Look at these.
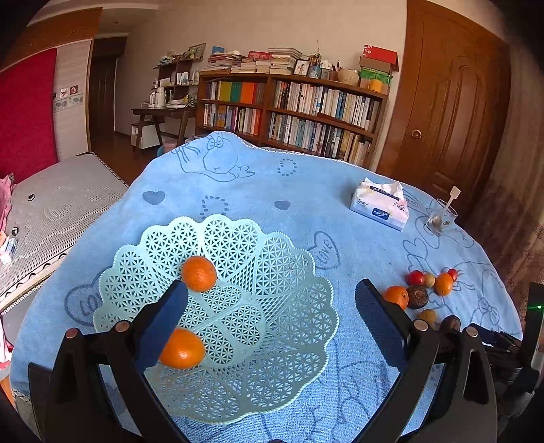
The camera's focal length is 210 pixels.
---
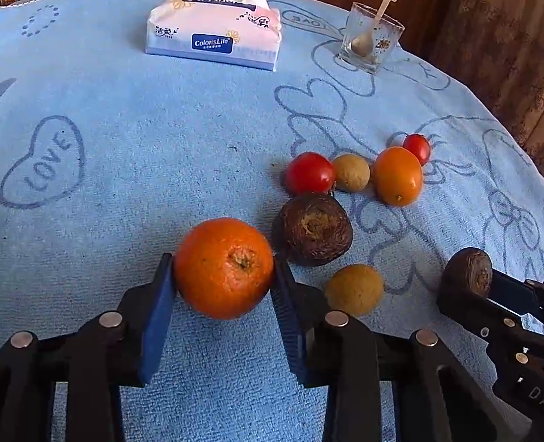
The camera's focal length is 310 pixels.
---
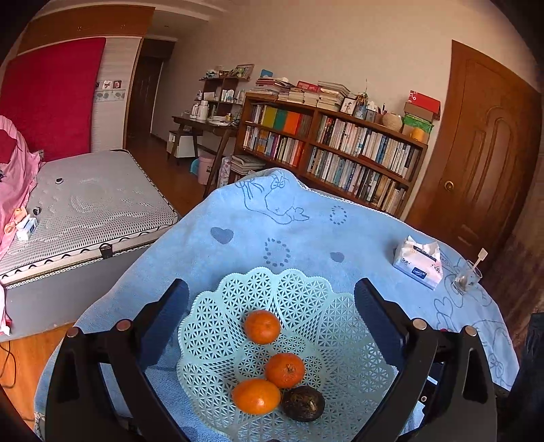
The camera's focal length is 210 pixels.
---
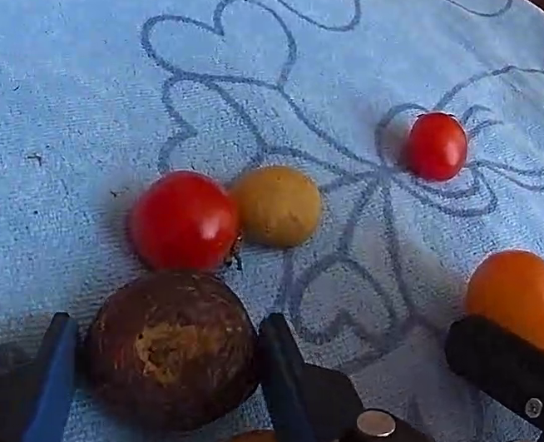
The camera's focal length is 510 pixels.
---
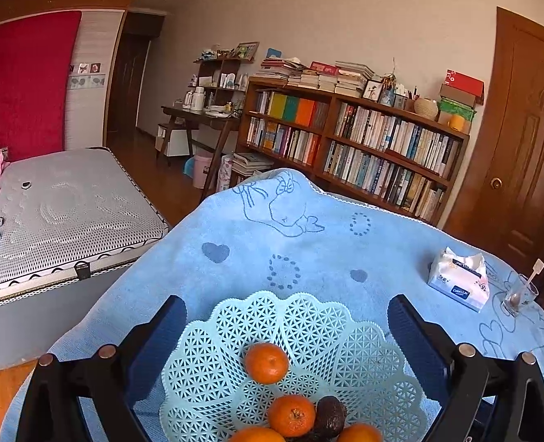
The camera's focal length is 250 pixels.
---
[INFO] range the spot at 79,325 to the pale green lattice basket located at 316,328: 9 in
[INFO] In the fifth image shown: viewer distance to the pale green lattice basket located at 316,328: 10 in
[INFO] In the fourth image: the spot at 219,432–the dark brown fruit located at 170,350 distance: 1 in
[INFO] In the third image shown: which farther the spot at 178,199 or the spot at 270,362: the spot at 178,199
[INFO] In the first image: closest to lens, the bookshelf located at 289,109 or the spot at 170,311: the spot at 170,311
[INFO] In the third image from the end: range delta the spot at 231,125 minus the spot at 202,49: -24 in
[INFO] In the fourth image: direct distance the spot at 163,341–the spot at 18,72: 5 in
